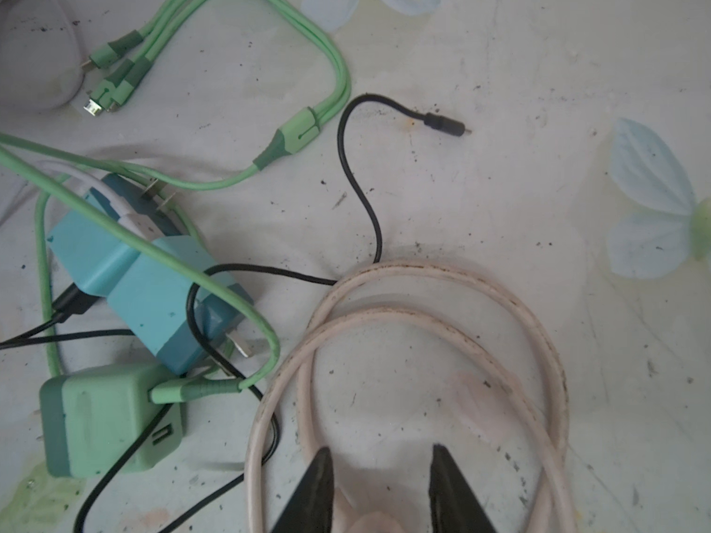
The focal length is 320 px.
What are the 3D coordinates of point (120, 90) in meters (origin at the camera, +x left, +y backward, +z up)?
(0.139, -0.206, 0.098)

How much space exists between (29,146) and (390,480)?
247 mm

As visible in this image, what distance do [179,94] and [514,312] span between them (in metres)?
0.226

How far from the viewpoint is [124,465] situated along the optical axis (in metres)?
0.134

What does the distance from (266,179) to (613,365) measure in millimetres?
202

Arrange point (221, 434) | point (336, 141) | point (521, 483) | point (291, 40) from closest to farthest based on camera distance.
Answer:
point (521, 483) → point (221, 434) → point (336, 141) → point (291, 40)

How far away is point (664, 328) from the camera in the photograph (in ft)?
0.456

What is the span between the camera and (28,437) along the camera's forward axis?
17.2 cm

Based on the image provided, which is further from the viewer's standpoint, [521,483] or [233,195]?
[233,195]

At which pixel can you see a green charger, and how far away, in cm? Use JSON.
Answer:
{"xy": [107, 419], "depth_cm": 13.7}

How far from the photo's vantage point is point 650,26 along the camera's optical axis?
17.6cm

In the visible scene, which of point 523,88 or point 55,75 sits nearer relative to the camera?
point 523,88

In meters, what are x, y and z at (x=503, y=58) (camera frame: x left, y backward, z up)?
(-0.088, -0.184, 0.114)

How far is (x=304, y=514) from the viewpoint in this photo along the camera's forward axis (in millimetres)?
66

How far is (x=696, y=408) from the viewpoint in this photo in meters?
0.130

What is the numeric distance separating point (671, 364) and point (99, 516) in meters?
0.285

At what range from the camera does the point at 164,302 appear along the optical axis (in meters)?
0.149

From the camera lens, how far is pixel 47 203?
20.3 centimetres
